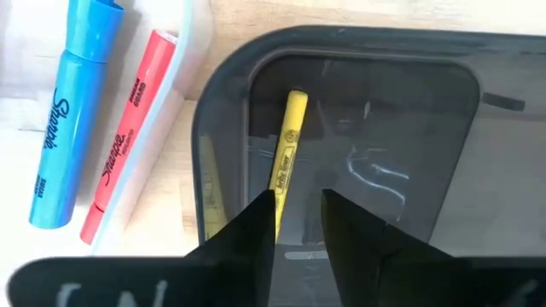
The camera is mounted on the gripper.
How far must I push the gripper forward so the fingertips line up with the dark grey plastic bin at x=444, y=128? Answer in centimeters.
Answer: Around 4.9cm
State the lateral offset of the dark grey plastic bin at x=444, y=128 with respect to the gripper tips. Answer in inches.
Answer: Right 3.2in
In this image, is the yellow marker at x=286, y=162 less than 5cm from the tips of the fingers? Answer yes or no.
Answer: Yes
